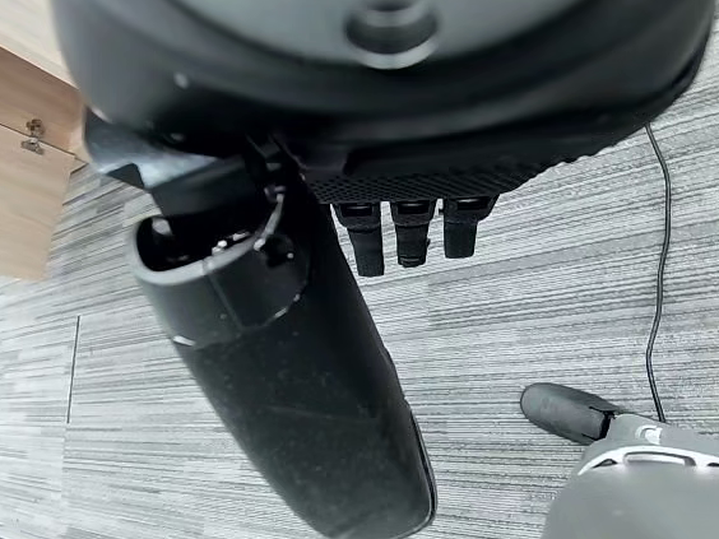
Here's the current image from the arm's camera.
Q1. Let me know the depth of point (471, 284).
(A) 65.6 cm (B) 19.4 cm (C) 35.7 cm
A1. (A)

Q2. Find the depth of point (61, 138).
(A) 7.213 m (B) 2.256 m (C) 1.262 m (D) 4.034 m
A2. (C)

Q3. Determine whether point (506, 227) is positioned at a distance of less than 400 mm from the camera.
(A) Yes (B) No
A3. (B)

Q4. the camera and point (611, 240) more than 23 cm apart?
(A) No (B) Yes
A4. (B)

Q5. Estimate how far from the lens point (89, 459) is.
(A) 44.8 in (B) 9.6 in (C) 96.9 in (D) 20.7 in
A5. (A)

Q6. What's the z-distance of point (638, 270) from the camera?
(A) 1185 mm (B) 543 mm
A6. (B)

